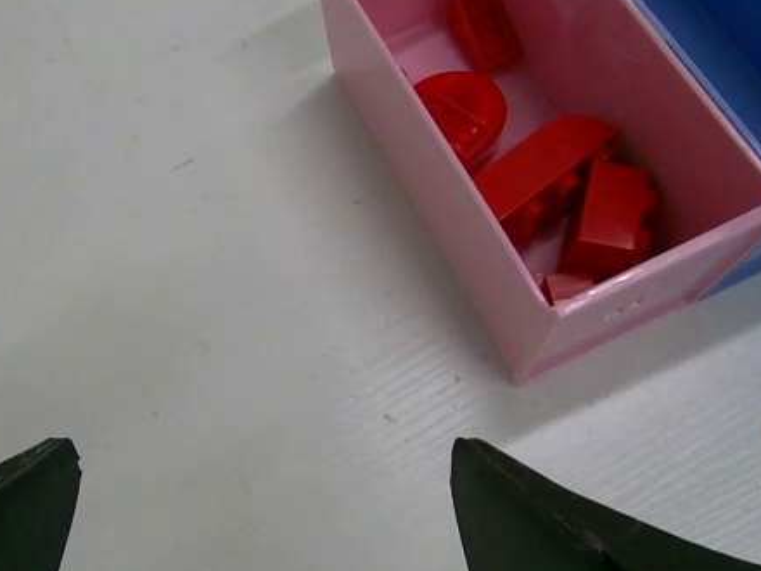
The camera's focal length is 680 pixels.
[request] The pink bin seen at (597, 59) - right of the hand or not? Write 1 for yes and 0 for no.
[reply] 1
